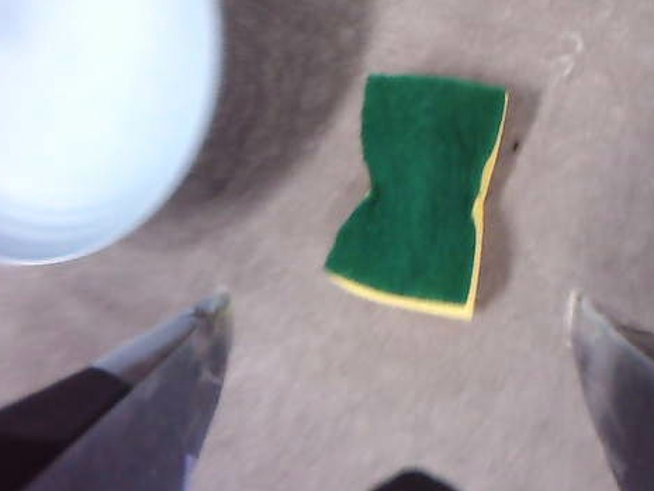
I need to know whether the cloth at column 418, row 193 is less than 10cm from the hand's fingertips.
(1) Yes
(2) No
Answer: 2
